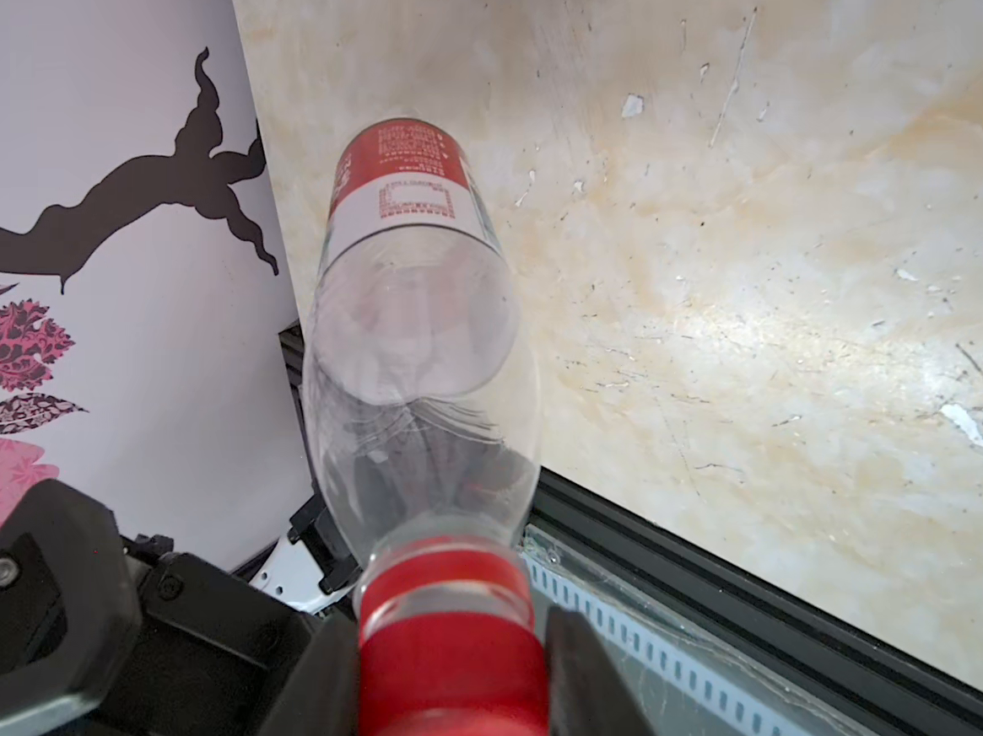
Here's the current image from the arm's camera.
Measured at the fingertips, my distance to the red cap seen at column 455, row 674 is 0.016 m.
